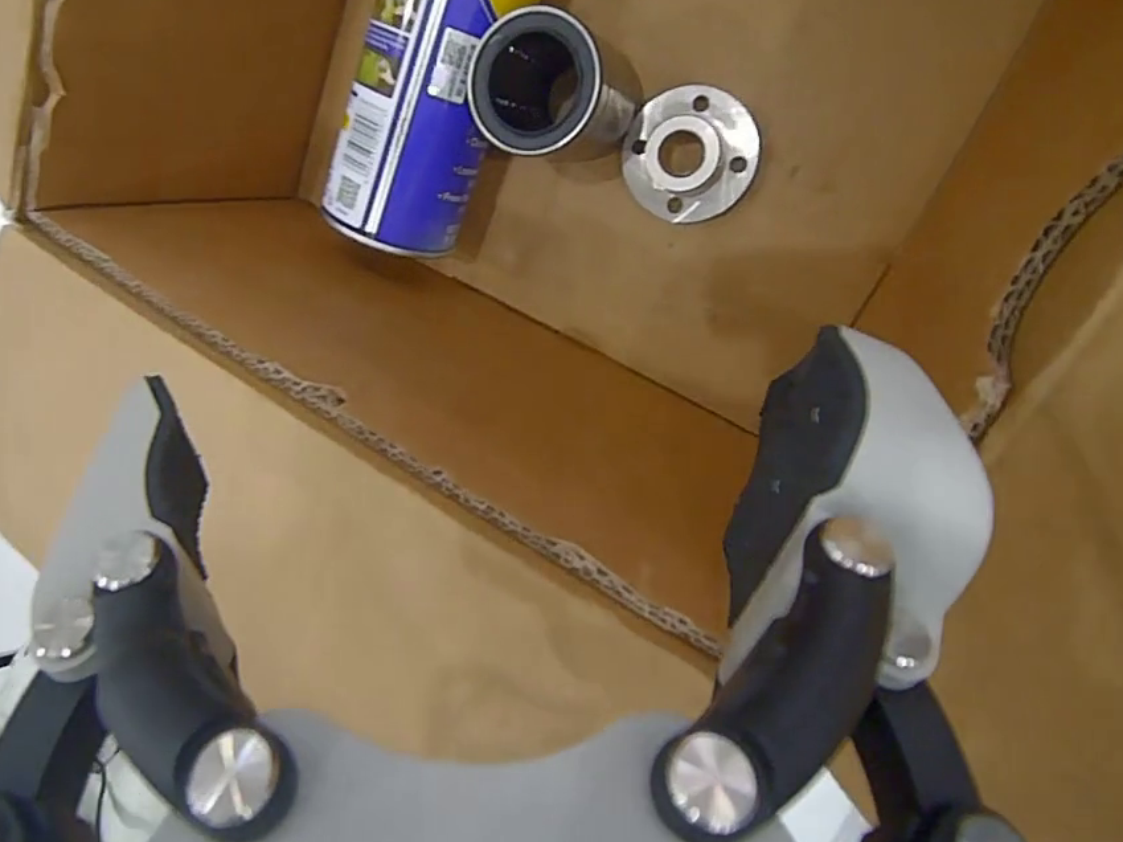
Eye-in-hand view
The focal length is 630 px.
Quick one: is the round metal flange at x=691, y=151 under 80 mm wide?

yes

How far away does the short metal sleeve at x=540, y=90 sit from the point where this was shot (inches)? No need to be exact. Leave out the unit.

10

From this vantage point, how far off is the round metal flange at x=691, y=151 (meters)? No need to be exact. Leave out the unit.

0.27

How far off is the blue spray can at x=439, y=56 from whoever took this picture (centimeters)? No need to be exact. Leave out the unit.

25

